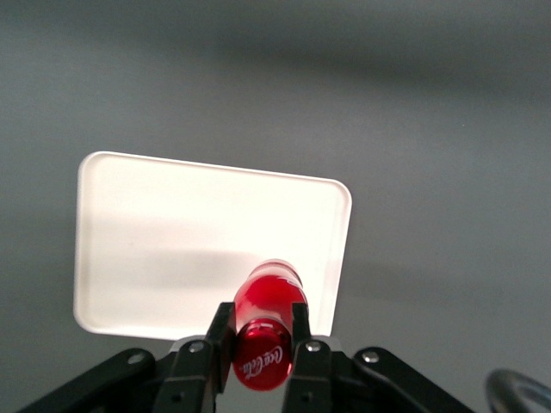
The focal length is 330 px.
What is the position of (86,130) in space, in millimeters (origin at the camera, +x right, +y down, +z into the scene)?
(-261, -104, 446)

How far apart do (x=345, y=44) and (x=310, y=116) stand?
109 millimetres

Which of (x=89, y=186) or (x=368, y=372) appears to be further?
(x=89, y=186)

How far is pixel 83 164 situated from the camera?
1.478ft

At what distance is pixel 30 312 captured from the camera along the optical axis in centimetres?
47.5

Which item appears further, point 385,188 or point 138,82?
point 385,188

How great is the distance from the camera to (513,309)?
53.3 cm

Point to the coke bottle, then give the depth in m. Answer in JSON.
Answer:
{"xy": [268, 323], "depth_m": 0.149}

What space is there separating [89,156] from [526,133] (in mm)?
633

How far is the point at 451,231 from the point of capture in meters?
0.51

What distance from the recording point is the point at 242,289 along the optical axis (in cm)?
20.5

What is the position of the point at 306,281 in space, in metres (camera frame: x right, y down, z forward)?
(0.041, 0.112, 0.498)

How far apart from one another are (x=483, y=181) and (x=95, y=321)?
615 mm

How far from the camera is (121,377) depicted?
0.315 feet

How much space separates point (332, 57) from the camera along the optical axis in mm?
456

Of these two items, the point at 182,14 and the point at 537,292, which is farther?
the point at 537,292

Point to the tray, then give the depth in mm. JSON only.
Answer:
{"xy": [172, 241], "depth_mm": 475}

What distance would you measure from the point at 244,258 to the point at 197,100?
0.760 feet

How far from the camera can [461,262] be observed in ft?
1.69
